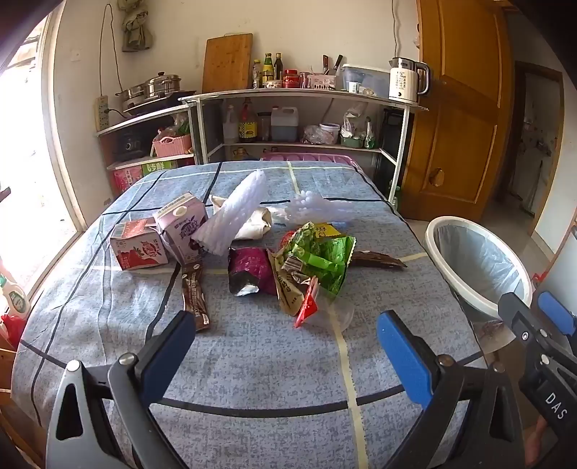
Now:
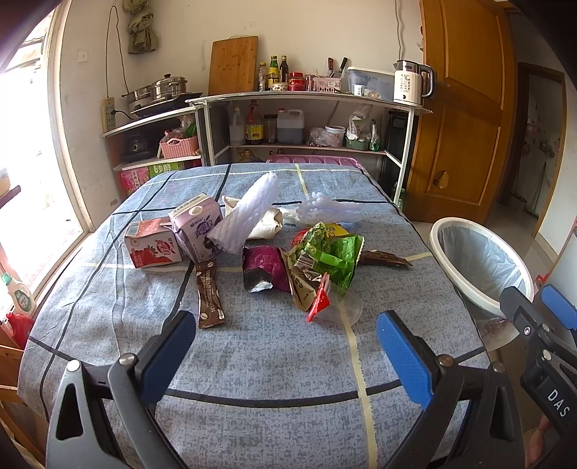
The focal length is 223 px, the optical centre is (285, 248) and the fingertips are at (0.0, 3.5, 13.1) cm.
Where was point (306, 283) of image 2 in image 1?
[294, 286]
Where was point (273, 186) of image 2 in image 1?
[261, 184]
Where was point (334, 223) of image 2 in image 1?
[325, 222]
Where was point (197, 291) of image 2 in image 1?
[182, 294]
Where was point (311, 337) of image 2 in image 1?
[298, 344]
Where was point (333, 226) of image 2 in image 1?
[323, 226]
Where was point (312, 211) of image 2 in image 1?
[301, 210]
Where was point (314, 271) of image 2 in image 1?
[303, 274]
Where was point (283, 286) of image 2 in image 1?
[270, 290]
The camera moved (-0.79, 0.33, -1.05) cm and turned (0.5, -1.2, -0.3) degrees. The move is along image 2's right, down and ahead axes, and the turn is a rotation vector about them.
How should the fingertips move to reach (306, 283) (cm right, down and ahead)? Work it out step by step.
In image 1: (294, 286)
Lens distortion: small
Corrected for the turn = (294, 286) rotated by (-0.5, 1.2, 0.3) degrees = (298, 288)
Disparity in x = 298 − 306 = -8 px, too small to triangulate
Depth by eye ≈ 20.9 cm
Right of the camera = (x − centre x) × depth ÷ focal length = (306 − 285) × 20.9 ÷ 223 = 2.0 cm
Down from the camera = (y − centre y) × depth ÷ focal length = (283 − 248) × 20.9 ÷ 223 = 3.3 cm
Offset = (right, down, depth) − fingertips = (2.0, 3.3, 20.9) − (0.0, 3.5, 13.1) = (2.0, -0.2, 7.8) cm
If I closed now, would that point be between the fingertips? no
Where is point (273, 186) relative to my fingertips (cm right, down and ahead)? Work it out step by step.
In image 1: (261, 184)
Lens distortion: small
Corrected for the turn = (261, 184) rotated by (-0.5, 1.2, 0.3) degrees = (266, 186)
Disparity in x = 266 − 273 = -7 px, too small to triangulate
Depth by eye ≈ 25.6 cm
Right of the camera ≈ -1.3 cm
Down from the camera ≈ -7.3 cm
Offset = (right, down, depth) − fingertips = (-1.3, -7.3, 25.6) − (0.0, 3.5, 13.1) = (-1.3, -10.8, 12.5) cm
If I closed now, would that point be between the fingertips? no
